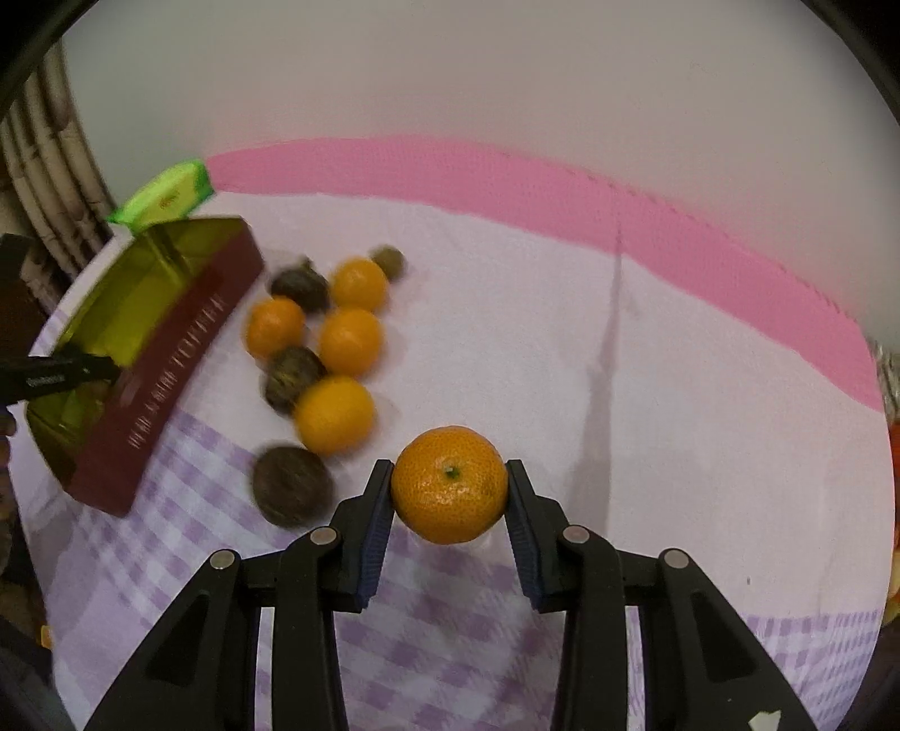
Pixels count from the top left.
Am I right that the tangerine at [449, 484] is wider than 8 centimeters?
No
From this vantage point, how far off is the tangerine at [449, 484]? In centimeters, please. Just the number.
9.8
